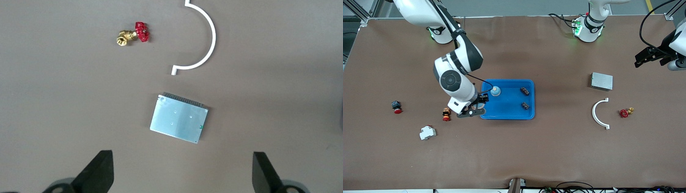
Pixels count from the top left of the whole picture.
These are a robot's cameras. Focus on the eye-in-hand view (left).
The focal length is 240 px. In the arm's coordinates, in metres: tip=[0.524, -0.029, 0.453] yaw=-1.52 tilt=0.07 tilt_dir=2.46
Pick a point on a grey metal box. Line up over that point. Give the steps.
Grey metal box: at (179, 119)
Where the gripper would land: (202, 73)
Gap right in the image ≈ -0.059 m
Gap up in the image ≈ -0.113 m
Image right, in the arm's axes = (cos(yaw), sin(yaw)) = (cos(-1.52), sin(-1.52)) = (0.051, -0.999)
Image up, in the arm's axes = (-sin(yaw), cos(yaw)) = (0.999, 0.051)
Move = gap right × image right + gap up × image up = -0.059 × (0.051, -0.999) + (-0.113) × (0.999, 0.051) = (-0.116, 0.053) m
Target = tip + move = (0.524, -0.029) + (-0.116, 0.053) = (0.408, 0.024) m
Distance to move = √((-0.116)² + 0.053²) = 0.128 m
Lined up before the move (within 0.02 m)? 0.128 ≥ 0.02, so no
